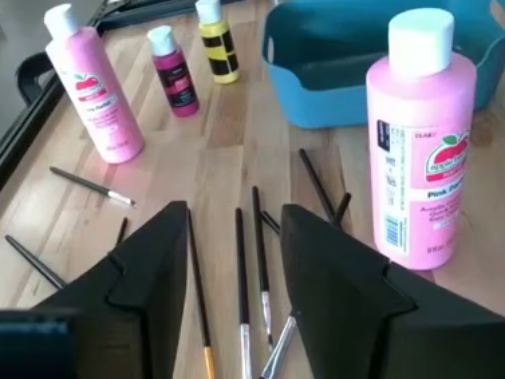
Q: If a divider were set up midway between the small magenta bottle located at (x=169, y=59) and the pink bottle located at (x=422, y=79), which compartment would the pink bottle located at (x=422, y=79) end up in, from the camera's view: right or left?
A: right
Q: Trading the positions of the pink bottle located at (x=422, y=79) and the small magenta bottle located at (x=169, y=59), which of them, the small magenta bottle located at (x=169, y=59) or the pink bottle located at (x=422, y=79), moves to the right?
A: the small magenta bottle
Q: In a depth visualization where nearer surfaces are drawn brighter, which would appear brighter, the small magenta bottle located at (x=169, y=59) or the pink bottle located at (x=422, y=79)?
A: the pink bottle
